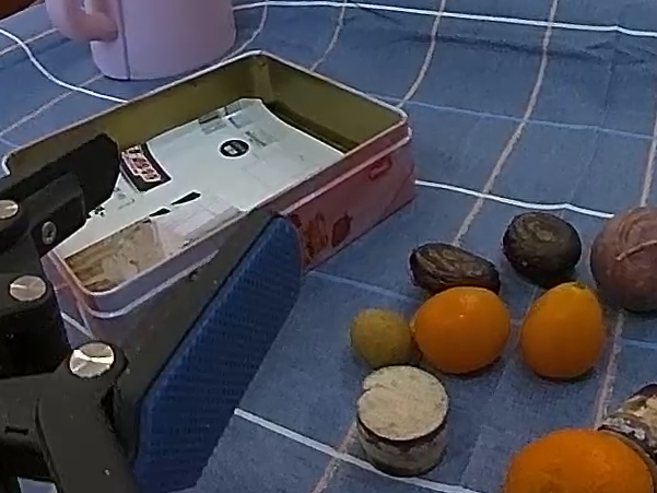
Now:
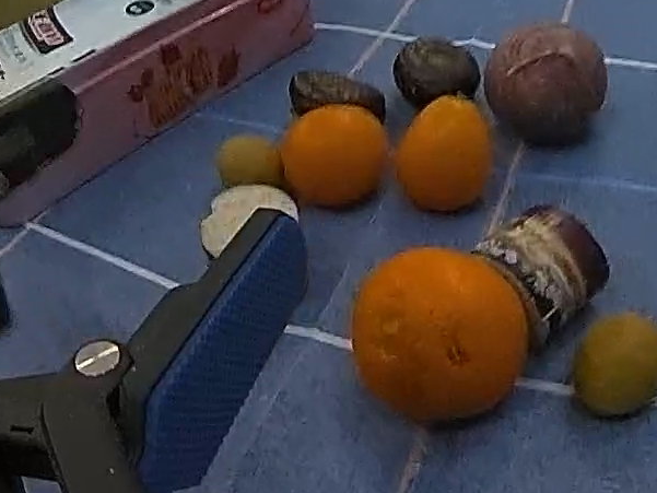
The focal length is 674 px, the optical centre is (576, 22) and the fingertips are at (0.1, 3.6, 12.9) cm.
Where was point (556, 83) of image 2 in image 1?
out of view
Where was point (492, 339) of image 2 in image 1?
out of view
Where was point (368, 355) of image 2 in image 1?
out of view
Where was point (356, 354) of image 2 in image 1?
out of view
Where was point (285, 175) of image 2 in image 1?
[418, 349]
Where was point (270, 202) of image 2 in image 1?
[420, 384]
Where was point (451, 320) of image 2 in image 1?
out of view
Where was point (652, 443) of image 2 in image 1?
out of view
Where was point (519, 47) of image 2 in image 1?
[627, 235]
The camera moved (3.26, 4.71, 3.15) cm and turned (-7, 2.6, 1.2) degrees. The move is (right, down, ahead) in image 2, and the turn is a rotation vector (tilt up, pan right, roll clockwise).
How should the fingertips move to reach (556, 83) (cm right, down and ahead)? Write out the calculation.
Same point in image 1: out of view, so can't triangulate
Depth: about 25.2 cm
Right of the camera = (x - centre x) * depth / focal length = (556 - 576) * 25.2 / 674 = -0.7 cm
Down from the camera = (y - centre y) * depth / focal length = (83 - 22) * 25.2 / 674 = 2.3 cm
From the fingertips = (right, down, depth) - fingertips = (-0.7, 2.3, 25.2) - (0.1, 3.6, 12.9) = (-0.8, -1.3, 12.3) cm
Between the fingers? no
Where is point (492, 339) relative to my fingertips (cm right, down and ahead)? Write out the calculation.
Same point in image 1: out of view, so can't triangulate
Depth: about 14.9 cm
Right of the camera: about -2.0 cm
Down from the camera: about 7.7 cm
From the fingertips = (right, down, depth) - fingertips = (-2.0, 7.7, 14.9) - (0.1, 3.6, 12.9) = (-2.1, 4.1, 2.0) cm
Between the fingers? no
